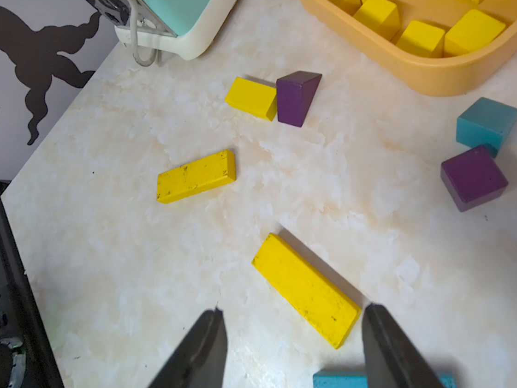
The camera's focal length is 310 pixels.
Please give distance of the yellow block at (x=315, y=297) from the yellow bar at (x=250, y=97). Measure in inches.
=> roughly 7.6 inches
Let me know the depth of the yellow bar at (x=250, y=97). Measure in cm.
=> roughly 32.9 centimetres
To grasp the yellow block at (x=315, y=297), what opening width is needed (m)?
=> roughly 0.032 metres
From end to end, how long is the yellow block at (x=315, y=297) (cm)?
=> roughly 9.0 centimetres
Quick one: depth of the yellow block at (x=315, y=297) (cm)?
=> roughly 23.2 centimetres
